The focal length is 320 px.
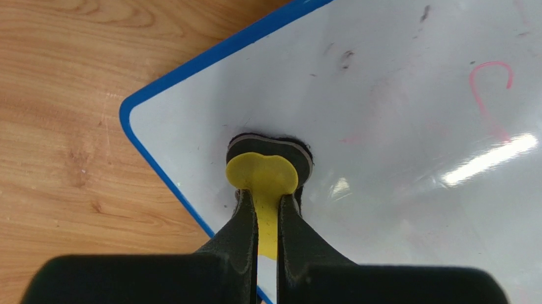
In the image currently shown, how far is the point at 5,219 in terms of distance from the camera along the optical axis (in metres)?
0.201

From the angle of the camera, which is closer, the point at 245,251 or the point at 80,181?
the point at 245,251

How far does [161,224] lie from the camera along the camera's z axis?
22.4 cm

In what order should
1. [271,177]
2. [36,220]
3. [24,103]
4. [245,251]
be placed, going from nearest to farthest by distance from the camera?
[245,251] < [271,177] < [24,103] < [36,220]

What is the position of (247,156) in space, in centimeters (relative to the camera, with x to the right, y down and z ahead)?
(-0.9, 0.2, 12.8)

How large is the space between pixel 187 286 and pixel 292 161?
0.098 meters

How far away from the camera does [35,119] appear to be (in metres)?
0.187

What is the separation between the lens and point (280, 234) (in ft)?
0.337

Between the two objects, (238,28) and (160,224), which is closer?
(238,28)

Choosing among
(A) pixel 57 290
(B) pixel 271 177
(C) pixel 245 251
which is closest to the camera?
(A) pixel 57 290

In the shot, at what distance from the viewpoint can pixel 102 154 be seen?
7.94 inches

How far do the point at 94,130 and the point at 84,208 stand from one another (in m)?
0.054

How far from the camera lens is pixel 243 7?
19.4 centimetres

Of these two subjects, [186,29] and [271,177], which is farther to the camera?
[186,29]

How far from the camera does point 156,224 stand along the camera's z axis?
224 mm

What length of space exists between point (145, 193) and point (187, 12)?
0.392ft

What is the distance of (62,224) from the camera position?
0.687ft

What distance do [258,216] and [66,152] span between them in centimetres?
13.9

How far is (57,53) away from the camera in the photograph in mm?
180

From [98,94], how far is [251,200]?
0.127m

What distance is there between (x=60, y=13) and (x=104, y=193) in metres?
0.109

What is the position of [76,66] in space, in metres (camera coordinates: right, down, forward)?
(-0.113, -0.049, 0.184)

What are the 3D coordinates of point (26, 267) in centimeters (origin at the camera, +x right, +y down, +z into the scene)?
(-16.5, 7.8, 21.3)
